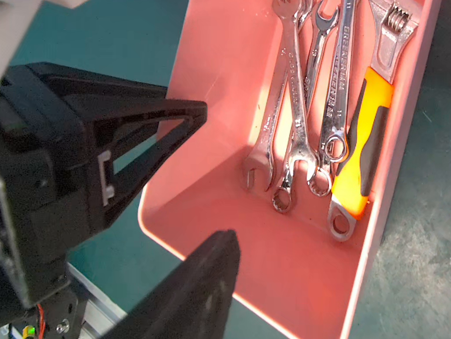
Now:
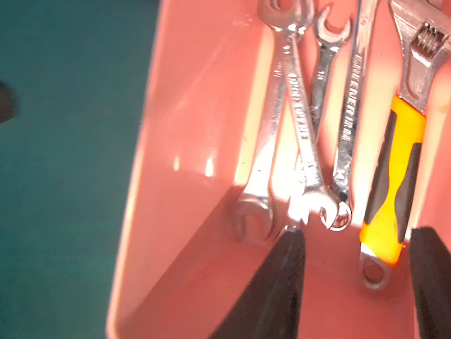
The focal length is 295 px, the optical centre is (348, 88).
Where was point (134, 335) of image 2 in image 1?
[155, 224]
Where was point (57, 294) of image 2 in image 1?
[123, 226]
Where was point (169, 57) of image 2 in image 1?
[192, 20]
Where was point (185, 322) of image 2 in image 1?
[188, 226]
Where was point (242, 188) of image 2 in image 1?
[253, 147]
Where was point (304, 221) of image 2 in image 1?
[295, 178]
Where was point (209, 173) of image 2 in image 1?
[222, 122]
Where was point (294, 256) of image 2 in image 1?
on the gripper
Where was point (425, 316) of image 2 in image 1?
on the gripper
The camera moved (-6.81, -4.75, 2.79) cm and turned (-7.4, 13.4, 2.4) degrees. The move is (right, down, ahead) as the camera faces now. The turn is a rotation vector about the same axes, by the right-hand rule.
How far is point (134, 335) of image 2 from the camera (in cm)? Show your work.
Match in image 1: (155, 224)
Lens distortion: small, but non-square pixels can throw off triangulation
Estimated depth ≈ 14.3 cm
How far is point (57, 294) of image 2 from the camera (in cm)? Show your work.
Match in image 1: (123, 226)
Lens distortion: small, but non-square pixels can throw off triangulation
Estimated depth ≈ 24.8 cm
